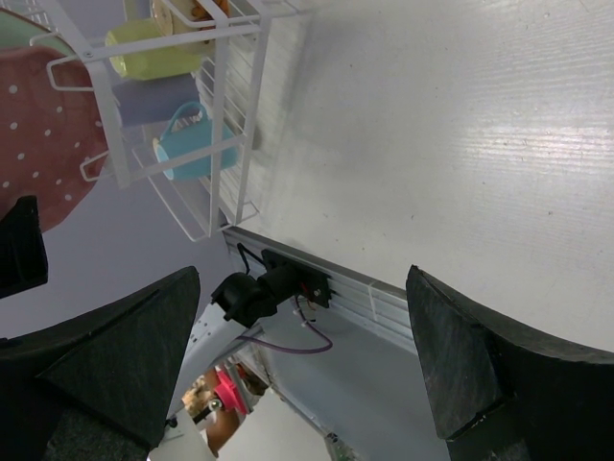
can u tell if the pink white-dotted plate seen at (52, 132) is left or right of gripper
Left.
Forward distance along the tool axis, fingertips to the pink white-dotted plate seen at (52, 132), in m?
0.217 m.
